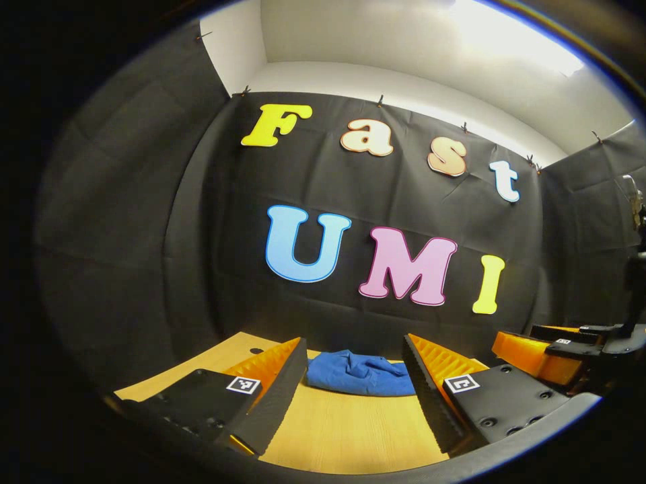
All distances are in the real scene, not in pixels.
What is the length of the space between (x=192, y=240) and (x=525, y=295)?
1.61 m

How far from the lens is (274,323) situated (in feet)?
2.70

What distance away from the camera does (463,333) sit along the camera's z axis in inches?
28.33

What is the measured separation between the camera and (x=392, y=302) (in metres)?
0.77

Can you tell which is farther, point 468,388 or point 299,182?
point 299,182

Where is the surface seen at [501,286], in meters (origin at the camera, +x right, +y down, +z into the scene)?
(0.813, 0.217, 0.719)

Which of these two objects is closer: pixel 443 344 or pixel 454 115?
pixel 443 344

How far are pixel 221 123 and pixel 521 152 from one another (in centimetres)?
174.2

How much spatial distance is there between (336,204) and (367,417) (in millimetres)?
812

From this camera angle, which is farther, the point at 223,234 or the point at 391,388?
the point at 223,234

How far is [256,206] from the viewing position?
0.82 m

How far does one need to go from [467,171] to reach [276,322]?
3.809ft

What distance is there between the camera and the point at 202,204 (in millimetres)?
819

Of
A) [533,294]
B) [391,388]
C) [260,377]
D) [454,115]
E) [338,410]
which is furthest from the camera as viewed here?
[454,115]

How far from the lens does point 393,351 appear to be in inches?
29.77

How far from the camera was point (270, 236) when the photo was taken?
811 millimetres

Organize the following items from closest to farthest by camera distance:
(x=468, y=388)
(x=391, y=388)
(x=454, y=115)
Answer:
1. (x=468, y=388)
2. (x=391, y=388)
3. (x=454, y=115)

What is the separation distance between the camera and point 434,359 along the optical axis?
3.60 inches

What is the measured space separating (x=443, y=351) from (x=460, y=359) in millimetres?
16

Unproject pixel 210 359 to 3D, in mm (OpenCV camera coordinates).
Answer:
(-410, 438, 565)

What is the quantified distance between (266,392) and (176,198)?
997mm

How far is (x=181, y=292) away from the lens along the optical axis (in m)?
0.81

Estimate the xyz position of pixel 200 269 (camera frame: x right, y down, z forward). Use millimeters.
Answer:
(-543, 121, 836)
